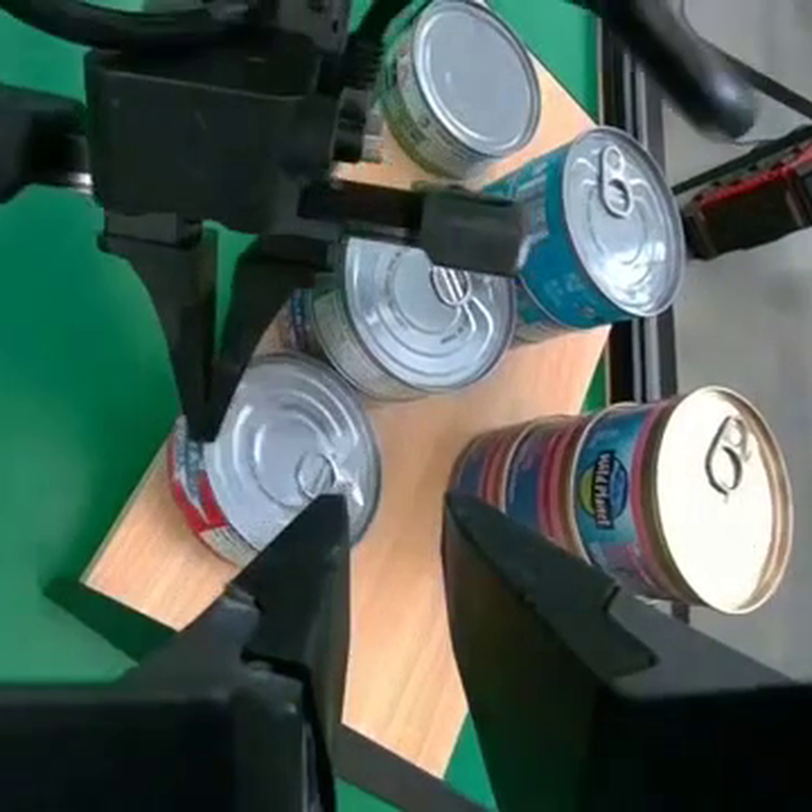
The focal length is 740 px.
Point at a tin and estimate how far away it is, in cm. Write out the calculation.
Location: (292, 452)
Edges: (169, 478), (375, 436)
Size in the image = √((375 - 169)² + (478 - 436)²) = 210 px
Physical size ≈ 8.7 cm
Depth = focal length · physical size / size in the image = 740 · 8.7 / 210 = 30.7 cm
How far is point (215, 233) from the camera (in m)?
0.25
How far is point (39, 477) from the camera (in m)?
0.32
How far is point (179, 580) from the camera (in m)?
0.30
